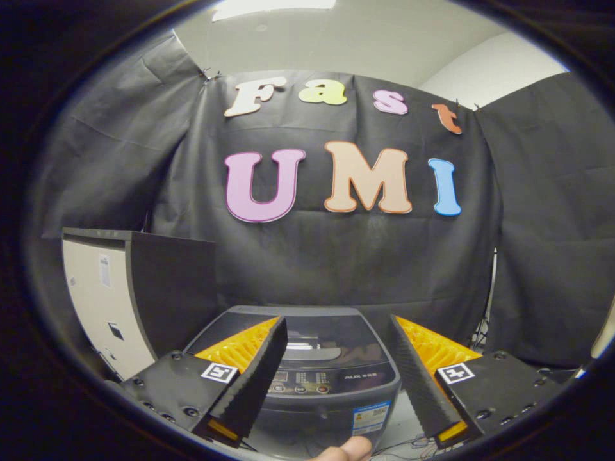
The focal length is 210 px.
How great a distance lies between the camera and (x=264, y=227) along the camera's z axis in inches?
27.54

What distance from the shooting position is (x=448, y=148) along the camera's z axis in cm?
74.2

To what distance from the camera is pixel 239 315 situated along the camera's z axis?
17.95 inches

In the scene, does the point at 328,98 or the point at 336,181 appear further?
the point at 328,98

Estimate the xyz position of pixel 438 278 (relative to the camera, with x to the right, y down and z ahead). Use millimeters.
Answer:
(494, 210, 669)

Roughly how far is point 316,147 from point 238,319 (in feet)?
2.201

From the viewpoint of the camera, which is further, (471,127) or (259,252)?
(471,127)

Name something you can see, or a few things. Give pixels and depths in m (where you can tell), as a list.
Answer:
- control panel (314, 381): 0.224 m
- person (344, 449)

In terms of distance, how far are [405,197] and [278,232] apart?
47.4 cm

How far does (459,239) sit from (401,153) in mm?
467

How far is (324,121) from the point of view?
733 millimetres

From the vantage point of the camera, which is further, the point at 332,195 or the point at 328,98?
the point at 328,98

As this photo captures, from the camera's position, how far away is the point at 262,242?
2.291ft

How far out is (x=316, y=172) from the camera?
697 millimetres

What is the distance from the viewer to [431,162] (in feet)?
2.368

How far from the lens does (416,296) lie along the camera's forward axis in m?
0.664

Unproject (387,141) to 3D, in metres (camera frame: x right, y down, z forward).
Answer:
(0.301, -0.414, 0.724)

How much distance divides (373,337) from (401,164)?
68.6cm
